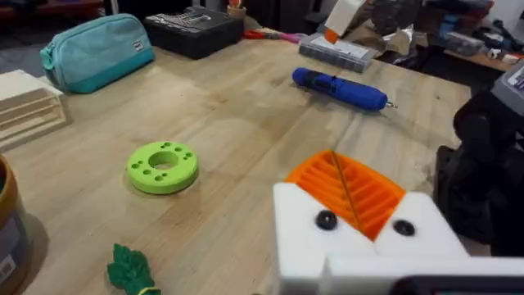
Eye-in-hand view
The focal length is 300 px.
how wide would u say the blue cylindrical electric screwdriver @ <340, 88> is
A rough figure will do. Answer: That'd be about 4 centimetres.
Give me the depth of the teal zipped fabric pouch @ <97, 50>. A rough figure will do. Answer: 54 centimetres, roughly.
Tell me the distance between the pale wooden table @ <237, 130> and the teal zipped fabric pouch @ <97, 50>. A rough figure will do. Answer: 30 centimetres
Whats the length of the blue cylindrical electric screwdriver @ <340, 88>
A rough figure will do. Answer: Maybe 23 centimetres.
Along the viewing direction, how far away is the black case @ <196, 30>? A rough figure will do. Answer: Its depth is about 69 centimetres.
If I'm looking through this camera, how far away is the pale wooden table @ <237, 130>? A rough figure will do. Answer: The pale wooden table @ <237, 130> sits about 50 centimetres away.
